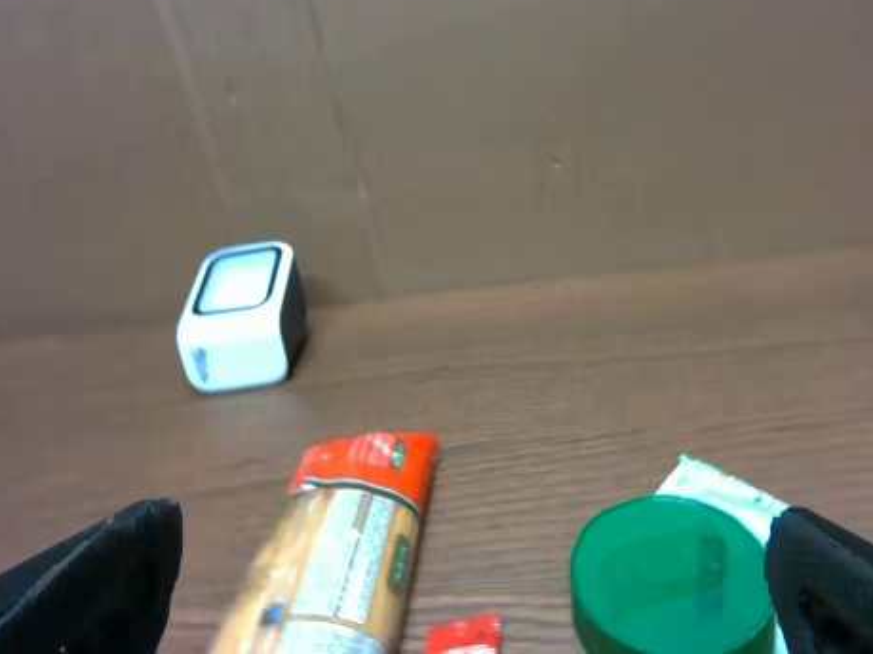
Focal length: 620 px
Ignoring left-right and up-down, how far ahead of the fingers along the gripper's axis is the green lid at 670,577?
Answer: 7.0 centimeters
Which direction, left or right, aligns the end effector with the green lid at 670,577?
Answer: right
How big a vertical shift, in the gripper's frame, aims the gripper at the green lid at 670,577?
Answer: down 8.6 centimeters
